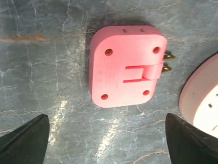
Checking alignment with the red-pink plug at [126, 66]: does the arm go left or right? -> Right
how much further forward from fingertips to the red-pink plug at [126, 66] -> 1.5 inches
